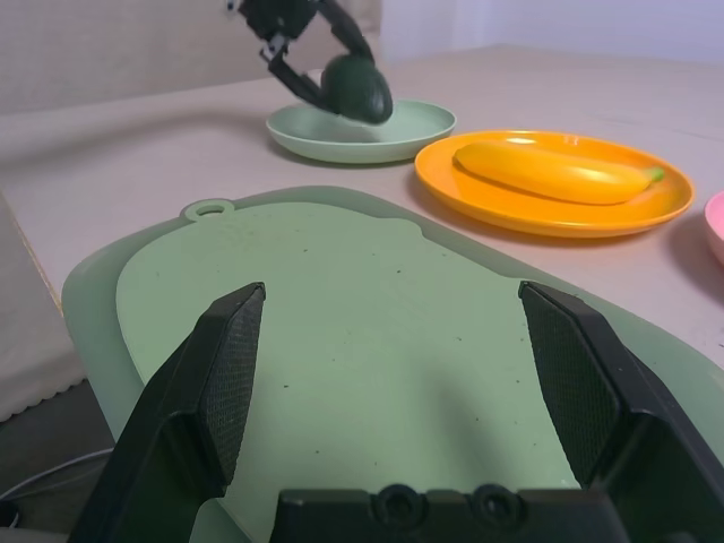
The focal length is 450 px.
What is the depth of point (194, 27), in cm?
92.8
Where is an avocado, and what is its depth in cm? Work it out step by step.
Location: (355, 89)
Edge pixels: (321, 89), (389, 89)
Size in pixels = 389 − 321 = 68 px
Real size ≈ 6.4 cm
Distance from the camera = focal length × real size / size in pixels = 450 × 6.4 / 68 = 42.4 cm
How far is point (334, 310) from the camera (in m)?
0.233
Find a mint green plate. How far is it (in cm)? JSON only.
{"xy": [325, 130], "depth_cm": 47.1}
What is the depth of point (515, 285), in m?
0.248
